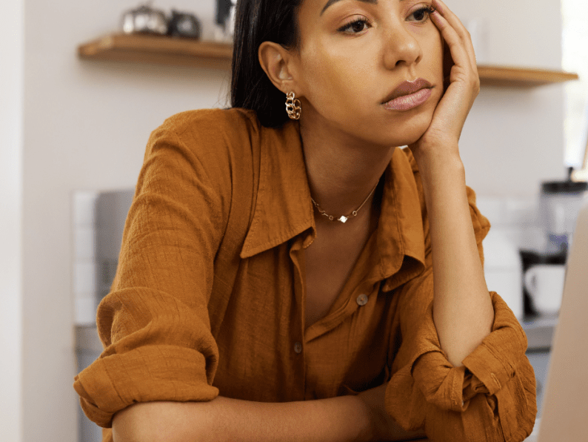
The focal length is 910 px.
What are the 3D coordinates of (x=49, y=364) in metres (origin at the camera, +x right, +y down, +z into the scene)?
(-0.66, 0.39, 2.51)

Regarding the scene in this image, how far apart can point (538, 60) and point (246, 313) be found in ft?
7.70

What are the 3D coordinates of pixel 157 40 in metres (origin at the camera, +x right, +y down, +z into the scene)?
(-0.37, -0.48, 2.45)

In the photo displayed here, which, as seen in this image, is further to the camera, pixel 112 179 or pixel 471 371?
pixel 112 179

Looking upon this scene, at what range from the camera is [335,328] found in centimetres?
127

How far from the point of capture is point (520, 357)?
3.62 feet

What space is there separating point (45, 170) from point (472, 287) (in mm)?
1661

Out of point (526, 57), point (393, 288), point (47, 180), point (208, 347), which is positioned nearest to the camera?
point (208, 347)

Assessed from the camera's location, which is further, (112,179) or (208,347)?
(112,179)

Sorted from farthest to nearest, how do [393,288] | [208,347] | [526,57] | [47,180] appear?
[526,57]
[47,180]
[393,288]
[208,347]

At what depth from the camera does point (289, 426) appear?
103cm

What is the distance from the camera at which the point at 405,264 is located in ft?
4.19

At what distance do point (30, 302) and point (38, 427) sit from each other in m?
0.33

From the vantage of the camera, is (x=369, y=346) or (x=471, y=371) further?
(x=369, y=346)

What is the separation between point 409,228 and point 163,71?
1.57 m

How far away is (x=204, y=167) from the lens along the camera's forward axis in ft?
3.87

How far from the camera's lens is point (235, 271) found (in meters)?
1.25

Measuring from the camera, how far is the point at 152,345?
3.21 ft

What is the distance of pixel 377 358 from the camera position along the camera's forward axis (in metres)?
1.32

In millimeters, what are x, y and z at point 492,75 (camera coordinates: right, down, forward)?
(658, -482, 2957)

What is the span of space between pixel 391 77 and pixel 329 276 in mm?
316

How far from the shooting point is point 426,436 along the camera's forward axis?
114 centimetres

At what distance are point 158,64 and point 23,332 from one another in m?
0.84
